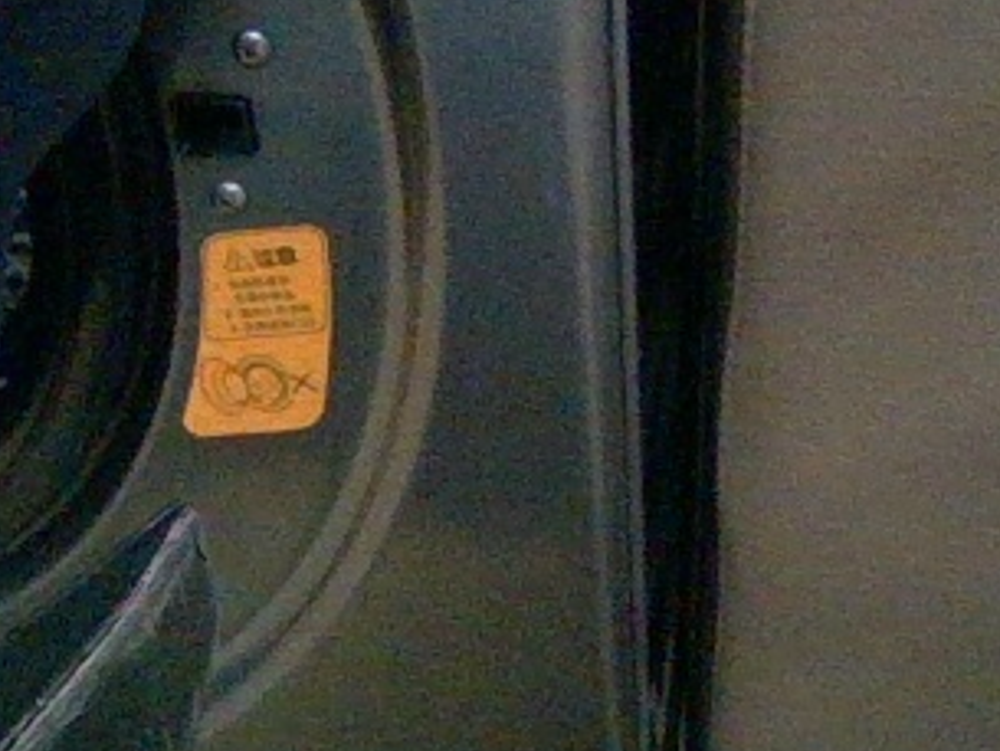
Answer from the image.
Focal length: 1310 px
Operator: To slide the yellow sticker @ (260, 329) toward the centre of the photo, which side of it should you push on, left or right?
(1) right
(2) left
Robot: 2
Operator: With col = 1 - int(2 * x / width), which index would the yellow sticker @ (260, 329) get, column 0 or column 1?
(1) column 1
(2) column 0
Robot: 1
